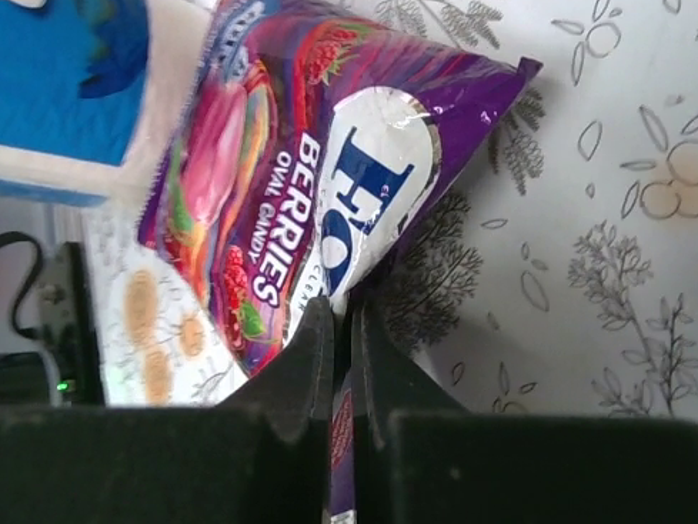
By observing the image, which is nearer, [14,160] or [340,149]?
[340,149]

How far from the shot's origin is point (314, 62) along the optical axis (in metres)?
0.146

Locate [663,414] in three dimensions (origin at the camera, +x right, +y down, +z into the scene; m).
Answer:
(0.066, 0.032, 0.118)

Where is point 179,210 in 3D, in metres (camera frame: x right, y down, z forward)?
(-0.061, -0.019, 0.203)

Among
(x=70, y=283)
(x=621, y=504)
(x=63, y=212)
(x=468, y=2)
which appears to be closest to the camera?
(x=621, y=504)

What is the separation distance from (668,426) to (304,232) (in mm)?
127

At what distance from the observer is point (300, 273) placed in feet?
0.512

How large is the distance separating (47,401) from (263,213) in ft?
0.781

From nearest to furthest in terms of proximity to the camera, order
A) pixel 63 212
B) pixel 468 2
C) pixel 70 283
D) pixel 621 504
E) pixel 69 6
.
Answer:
pixel 621 504
pixel 468 2
pixel 69 6
pixel 70 283
pixel 63 212

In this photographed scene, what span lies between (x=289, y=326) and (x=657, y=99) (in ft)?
0.356

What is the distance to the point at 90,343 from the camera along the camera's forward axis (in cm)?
34.5

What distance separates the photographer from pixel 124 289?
312mm

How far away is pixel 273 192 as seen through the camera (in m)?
0.163

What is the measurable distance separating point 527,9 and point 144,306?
232 millimetres

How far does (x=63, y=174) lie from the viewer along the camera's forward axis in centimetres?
22.3

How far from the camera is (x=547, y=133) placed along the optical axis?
5.48 inches

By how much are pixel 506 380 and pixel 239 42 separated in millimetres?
129

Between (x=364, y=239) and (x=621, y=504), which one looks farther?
(x=364, y=239)

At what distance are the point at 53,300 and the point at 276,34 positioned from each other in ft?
0.957

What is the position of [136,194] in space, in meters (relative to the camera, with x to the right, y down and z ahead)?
(-0.095, -0.030, 0.249)

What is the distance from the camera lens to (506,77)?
0.392 ft

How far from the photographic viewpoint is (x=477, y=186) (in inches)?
6.02
